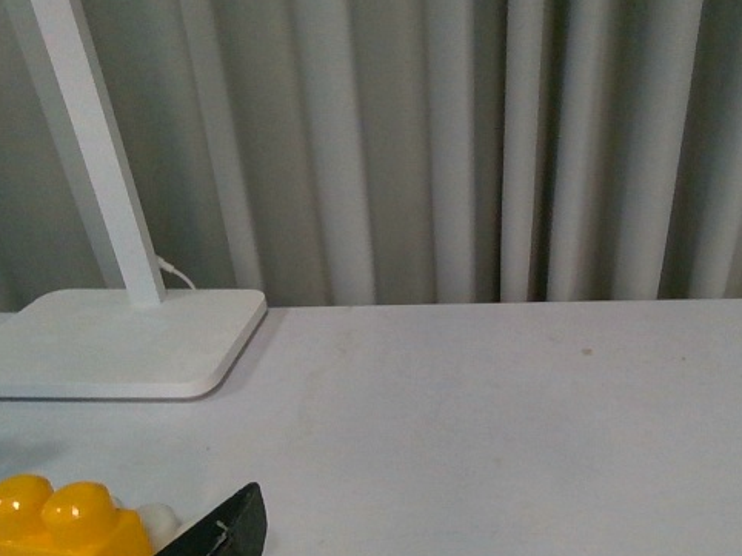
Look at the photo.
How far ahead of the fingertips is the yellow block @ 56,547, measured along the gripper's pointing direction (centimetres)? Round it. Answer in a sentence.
In the gripper's forward direction, the gap from the tips to the yellow block @ 56,547 measures 10cm.
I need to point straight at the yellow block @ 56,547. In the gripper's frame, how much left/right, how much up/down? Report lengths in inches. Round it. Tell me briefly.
You'd move 7in to the left and 5in down.
